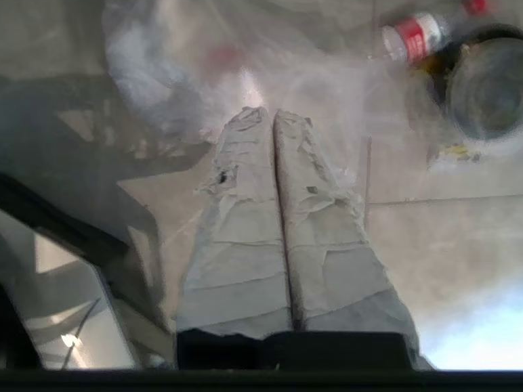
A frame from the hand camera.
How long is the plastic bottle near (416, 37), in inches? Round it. 7 in
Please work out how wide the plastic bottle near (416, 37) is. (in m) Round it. 0.06 m
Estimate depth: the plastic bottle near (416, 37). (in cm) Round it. 65 cm
